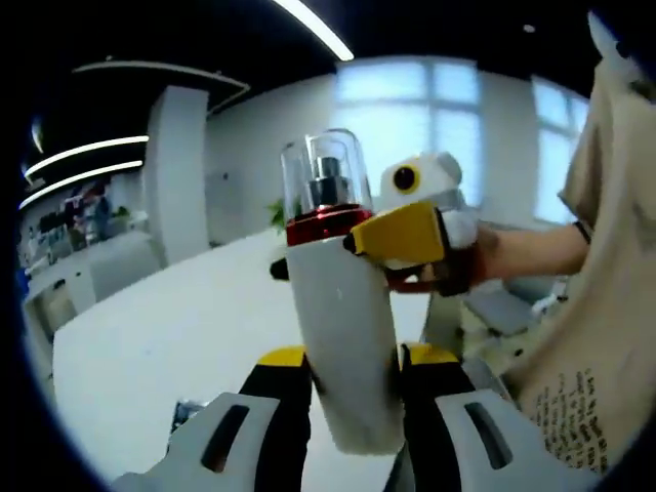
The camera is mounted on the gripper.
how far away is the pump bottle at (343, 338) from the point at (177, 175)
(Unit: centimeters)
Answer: 288.7
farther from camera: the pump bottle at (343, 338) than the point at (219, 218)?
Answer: No.
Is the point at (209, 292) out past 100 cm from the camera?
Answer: No.
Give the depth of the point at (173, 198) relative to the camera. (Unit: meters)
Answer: 1.909
